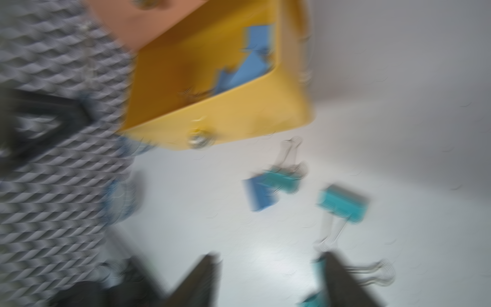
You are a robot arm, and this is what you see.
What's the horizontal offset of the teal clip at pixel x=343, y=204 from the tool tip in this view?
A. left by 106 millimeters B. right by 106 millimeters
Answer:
B. right by 106 millimeters
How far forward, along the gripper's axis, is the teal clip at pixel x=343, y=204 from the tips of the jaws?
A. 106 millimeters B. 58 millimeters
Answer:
A. 106 millimeters
